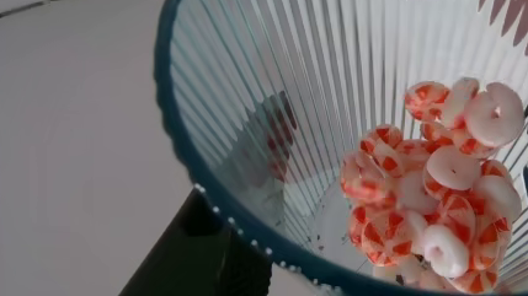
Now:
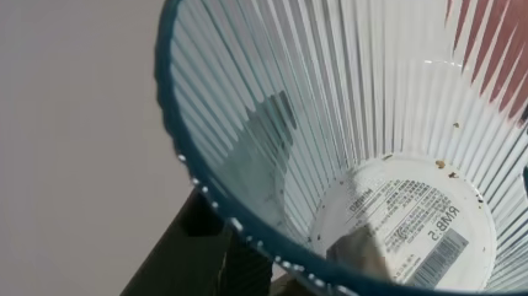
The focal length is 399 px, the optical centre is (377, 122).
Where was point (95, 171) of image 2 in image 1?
[154, 228]
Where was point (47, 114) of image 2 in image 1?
[98, 184]
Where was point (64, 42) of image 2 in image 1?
[98, 110]
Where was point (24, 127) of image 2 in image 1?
[81, 201]
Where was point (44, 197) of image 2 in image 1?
[115, 263]
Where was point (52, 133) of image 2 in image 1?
[107, 200]
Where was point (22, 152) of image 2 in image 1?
[85, 226]
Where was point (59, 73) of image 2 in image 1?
[100, 141]
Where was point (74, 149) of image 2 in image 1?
[130, 211]
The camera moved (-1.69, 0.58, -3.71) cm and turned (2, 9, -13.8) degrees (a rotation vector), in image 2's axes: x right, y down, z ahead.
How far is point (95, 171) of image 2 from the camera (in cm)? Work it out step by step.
Match in image 1: (154, 228)
Lens distortion: small
Without the rotation = (154, 228) rotated by (-2, -9, 13.8) degrees = (37, 185)
Shift in x = 37 − 95 = -58 px
Pixels from centre = 37 − 377 = -340 px
Depth = (focal length × move right − pixels from centre × move ahead) ÷ shift = (399 × (-1.69) − (-340) × (-3.71)) ÷ (-58) = (-674.31 − 1261.4) ÷ (-58) = -1935.71 ÷ (-58) = 33.4 cm
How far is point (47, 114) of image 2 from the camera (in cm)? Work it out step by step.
Match in image 1: (98, 184)
Lens distortion: small
Without the rotation = (98, 184) rotated by (-2, -9, 13.8) degrees = (-19, 121)
Shift in x = -19 − 47 = -66 px
Pixels from centre = -19 − 377 = -396 px
Depth = (focal length × move right − pixels from centre × move ahead) ÷ shift = (399 × (-1.69) − (-396) × (-3.71)) ÷ (-66) = (-674.31 − 1469.16) ÷ (-66) = -2143.47 ÷ (-66) = 32.5 cm
